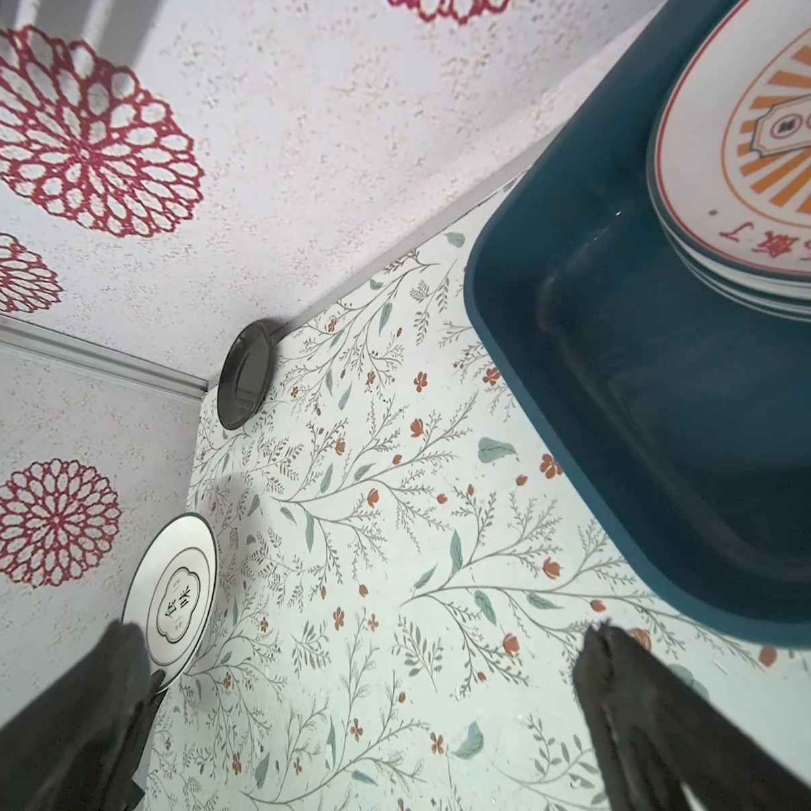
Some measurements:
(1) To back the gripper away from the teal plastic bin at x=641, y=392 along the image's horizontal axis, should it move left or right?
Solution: left
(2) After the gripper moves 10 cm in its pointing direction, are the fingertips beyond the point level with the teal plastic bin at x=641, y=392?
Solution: No
